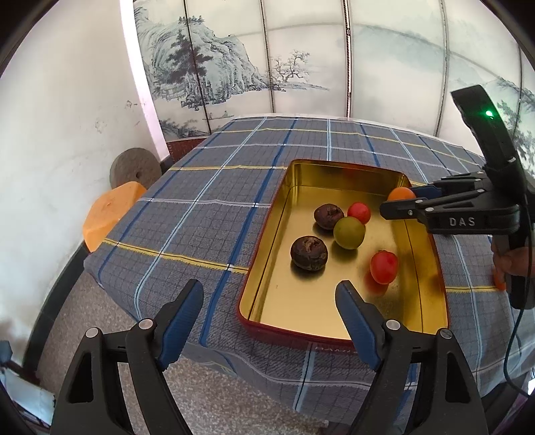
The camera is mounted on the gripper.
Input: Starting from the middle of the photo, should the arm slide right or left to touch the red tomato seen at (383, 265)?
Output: right
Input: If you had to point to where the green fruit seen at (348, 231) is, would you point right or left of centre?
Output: right
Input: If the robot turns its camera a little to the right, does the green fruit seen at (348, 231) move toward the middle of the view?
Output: yes
